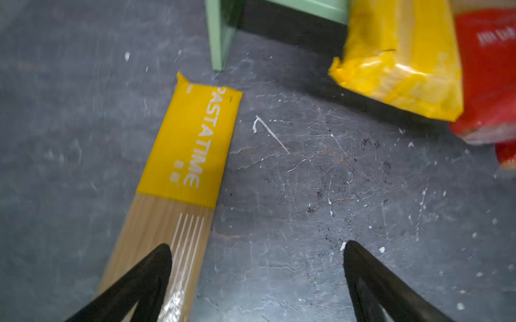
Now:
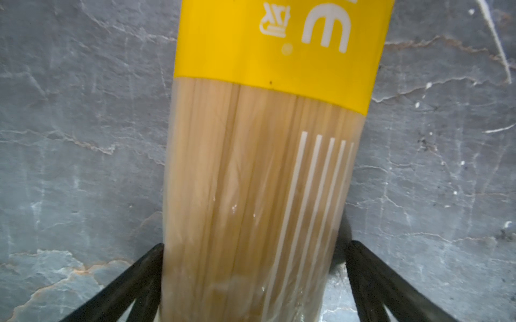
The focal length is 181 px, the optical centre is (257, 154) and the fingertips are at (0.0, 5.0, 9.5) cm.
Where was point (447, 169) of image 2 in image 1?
[279, 187]
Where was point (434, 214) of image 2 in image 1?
[280, 207]
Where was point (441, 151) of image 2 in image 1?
[274, 181]
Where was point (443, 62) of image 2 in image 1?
[264, 151]
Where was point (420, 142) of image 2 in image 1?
[265, 179]
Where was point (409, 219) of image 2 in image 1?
[271, 212]
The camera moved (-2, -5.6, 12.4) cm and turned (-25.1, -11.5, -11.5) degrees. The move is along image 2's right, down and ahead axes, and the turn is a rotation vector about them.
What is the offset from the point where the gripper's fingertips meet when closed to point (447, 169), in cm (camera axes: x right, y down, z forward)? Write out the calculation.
Same point in image 1: (279, 187)
Lens distortion: small
Without the rotation = (279, 187) rotated by (25.1, 11.5, 11.5) degrees = (319, 114)
Parallax in x = 319 − 447 = -128 px
Pixels from centre = 319 − 257 = 62 px
Depth = (focal length × move right − pixels from centre × move ahead) ÷ parallax = (181 × (-2) − 62 × 12.4) ÷ (-128) = (-362 − 768.8) ÷ (-128) = -1130.8 ÷ (-128) = 8.8 cm
Right of the camera = (x − centre x) × depth ÷ focal length = (447 − 257) × 8.8 ÷ 181 = 9.2 cm
Down from the camera = (y − centre y) × depth ÷ focal length = (169 − 154) × 8.8 ÷ 181 = 0.7 cm
Offset = (right, down, depth) − fingertips = (9.2, 0.7, 8.8) − (0.0, 5.0, 9.5) = (9.2, -4.3, -0.7) cm
Between the fingers? no
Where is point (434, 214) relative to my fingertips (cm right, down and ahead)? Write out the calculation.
Same point in image 1: (280, 207)
Lens distortion: small
Without the rotation = (280, 207) rotated by (25.1, 11.5, 11.5) degrees = (314, 134)
Parallax in x = 314 − 434 = -120 px
Pixels from centre = 314 − 257 = 57 px
Depth = (focal length × move right − pixels from centre × move ahead) ÷ parallax = (181 × (-2) − 57 × 12.4) ÷ (-120) = (-362 − 706.8) ÷ (-120) = -1068.8 ÷ (-120) = 8.9 cm
Right of the camera ≈ 8.8 cm
Down from the camera ≈ 2.8 cm
Offset = (right, down, depth) − fingertips = (8.8, 2.8, 8.9) − (0.0, 5.0, 9.5) = (8.8, -2.2, -0.6) cm
Between the fingers? no
